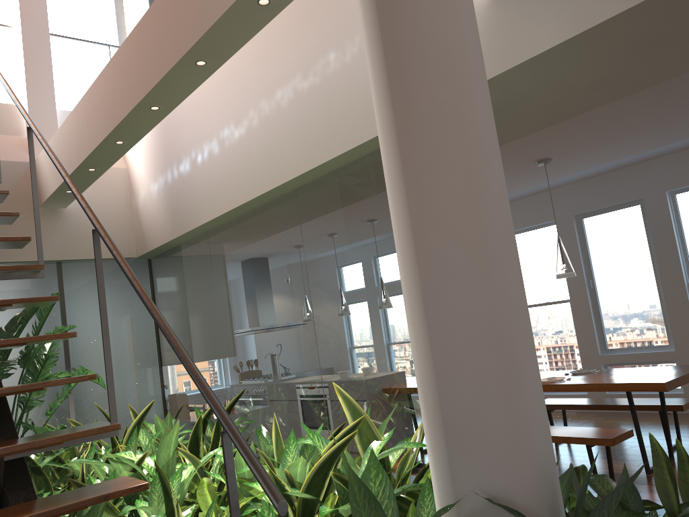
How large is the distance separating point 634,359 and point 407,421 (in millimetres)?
4727

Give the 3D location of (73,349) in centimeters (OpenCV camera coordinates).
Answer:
(-224, 75, 492)

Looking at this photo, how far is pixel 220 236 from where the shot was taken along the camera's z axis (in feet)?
14.4

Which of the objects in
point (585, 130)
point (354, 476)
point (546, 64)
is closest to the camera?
point (354, 476)

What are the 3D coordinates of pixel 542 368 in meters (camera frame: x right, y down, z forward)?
(2.54, 1.41, 7.65)

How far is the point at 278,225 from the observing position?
12.5 ft

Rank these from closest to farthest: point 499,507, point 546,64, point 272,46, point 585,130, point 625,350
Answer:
point 499,507
point 546,64
point 272,46
point 585,130
point 625,350

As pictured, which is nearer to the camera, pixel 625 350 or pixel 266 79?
pixel 266 79

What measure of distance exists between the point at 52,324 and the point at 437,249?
4.27m

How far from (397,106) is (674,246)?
5.78 meters

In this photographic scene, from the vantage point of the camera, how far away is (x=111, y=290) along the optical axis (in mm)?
5196

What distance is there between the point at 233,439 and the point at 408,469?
1.37 m

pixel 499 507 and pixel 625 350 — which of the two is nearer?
pixel 499 507

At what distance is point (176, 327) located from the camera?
5052 millimetres

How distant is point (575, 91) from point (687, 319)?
182 inches

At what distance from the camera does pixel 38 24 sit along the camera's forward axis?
5.18 metres

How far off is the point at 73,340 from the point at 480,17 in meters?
4.12

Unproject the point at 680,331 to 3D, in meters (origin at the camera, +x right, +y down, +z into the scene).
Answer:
(3.54, 0.77, 6.29)

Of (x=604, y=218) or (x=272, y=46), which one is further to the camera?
(x=604, y=218)

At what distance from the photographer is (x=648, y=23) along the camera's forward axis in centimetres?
206

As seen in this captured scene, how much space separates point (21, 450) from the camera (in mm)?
1746

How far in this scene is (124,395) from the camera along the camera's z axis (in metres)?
5.10

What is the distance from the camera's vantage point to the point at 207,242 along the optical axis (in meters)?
4.56
